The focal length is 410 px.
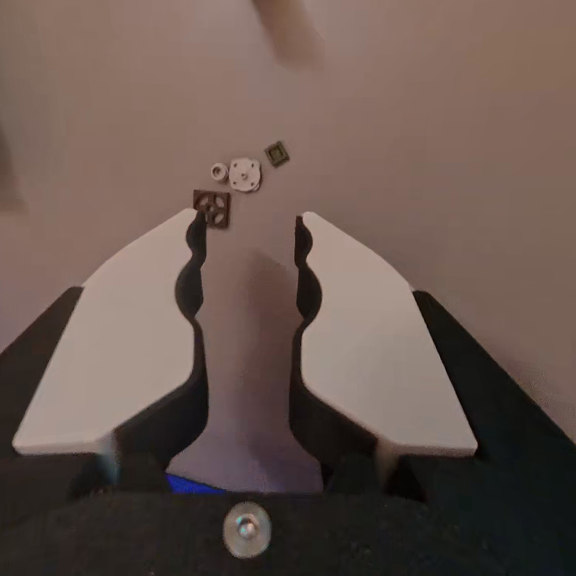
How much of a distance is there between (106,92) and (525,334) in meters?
0.21

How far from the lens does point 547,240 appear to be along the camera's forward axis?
16.9 centimetres

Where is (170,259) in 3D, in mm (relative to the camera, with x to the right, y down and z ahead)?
(-29, -8, 98)

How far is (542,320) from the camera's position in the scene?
0.18 metres

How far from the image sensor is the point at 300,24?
0.510 feet

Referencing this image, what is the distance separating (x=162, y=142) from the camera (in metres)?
0.18

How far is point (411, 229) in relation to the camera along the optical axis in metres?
0.17

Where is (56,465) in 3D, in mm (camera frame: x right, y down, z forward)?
(-34, 25, 59)

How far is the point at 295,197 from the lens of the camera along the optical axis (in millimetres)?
177

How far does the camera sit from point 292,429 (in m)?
0.08

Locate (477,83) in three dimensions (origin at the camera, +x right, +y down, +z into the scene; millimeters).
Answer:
(70, -79, 154)

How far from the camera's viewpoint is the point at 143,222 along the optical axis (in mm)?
191

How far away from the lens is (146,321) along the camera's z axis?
8.2cm

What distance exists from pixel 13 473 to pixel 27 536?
0.01 metres
